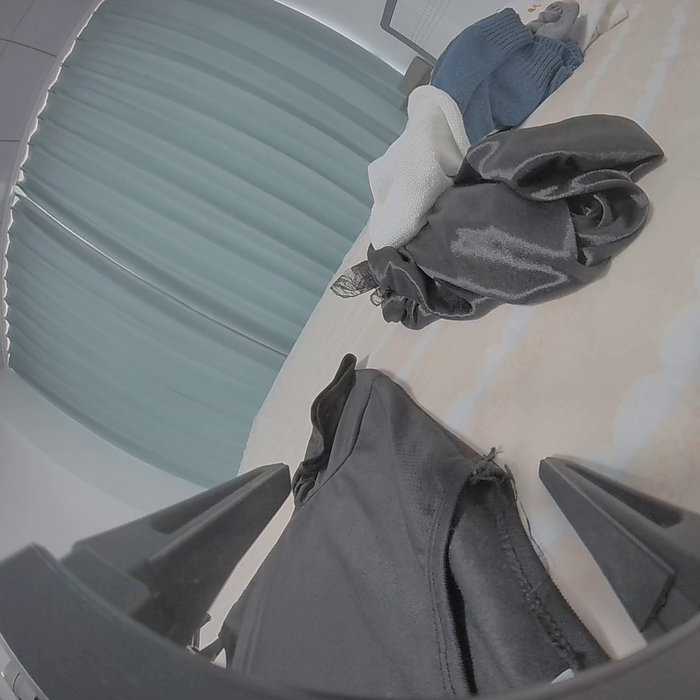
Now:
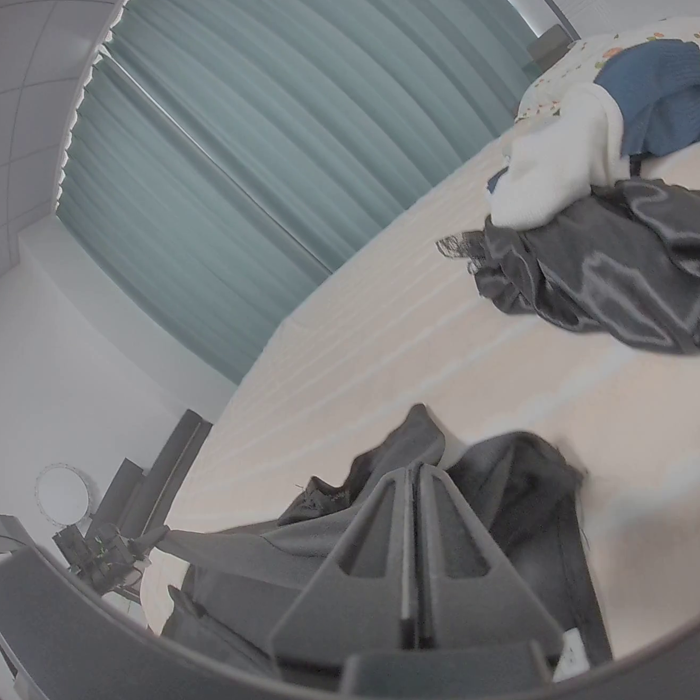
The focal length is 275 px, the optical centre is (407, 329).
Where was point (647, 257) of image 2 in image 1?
[499, 208]
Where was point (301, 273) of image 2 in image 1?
[260, 366]
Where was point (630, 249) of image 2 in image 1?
[483, 209]
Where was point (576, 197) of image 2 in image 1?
[437, 192]
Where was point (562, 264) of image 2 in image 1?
[436, 257]
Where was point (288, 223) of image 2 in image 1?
[231, 321]
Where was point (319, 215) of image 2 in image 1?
[258, 304]
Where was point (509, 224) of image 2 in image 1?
[388, 244]
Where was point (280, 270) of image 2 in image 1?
[238, 369]
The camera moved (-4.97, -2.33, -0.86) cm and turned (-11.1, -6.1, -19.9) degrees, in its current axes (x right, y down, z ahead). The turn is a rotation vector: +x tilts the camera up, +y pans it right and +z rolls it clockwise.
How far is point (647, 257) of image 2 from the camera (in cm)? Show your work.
Match in image 1: (499, 208)
Lens distortion: too large to triangulate
Depth: about 11.9 cm
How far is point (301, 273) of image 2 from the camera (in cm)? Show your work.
Match in image 1: (260, 366)
Lens distortion: too large to triangulate
Depth: about 169.3 cm
